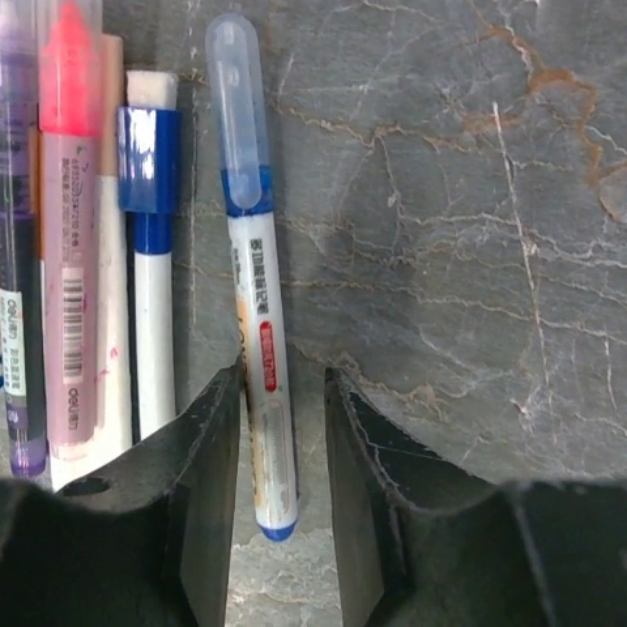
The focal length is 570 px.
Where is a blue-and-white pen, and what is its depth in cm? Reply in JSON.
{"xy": [231, 35], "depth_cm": 12.5}
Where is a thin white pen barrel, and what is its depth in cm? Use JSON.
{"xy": [251, 229], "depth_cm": 13.3}
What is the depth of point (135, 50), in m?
0.132
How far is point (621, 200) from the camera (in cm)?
13.5
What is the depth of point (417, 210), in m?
0.139
